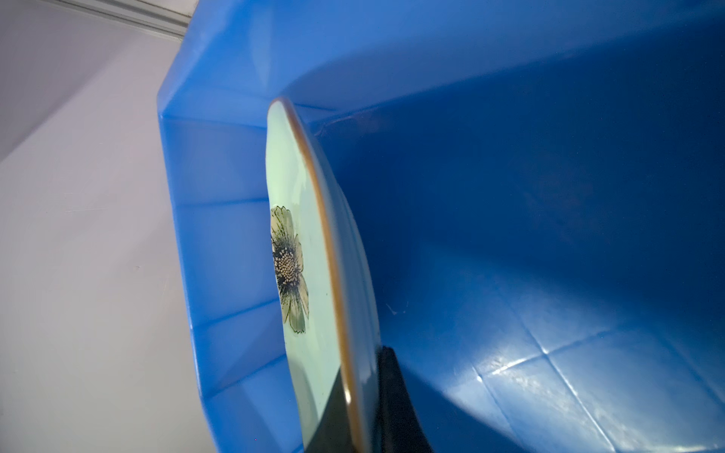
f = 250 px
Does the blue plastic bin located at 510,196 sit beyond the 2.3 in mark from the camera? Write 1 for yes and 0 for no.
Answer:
1
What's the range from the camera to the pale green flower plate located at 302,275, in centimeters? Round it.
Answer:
18 cm
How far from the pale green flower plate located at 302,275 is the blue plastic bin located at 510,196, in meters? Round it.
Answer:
0.13 m
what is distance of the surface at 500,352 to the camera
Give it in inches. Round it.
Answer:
5 in
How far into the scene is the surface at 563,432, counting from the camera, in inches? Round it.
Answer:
4 in
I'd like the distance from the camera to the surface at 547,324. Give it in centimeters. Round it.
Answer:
10 cm
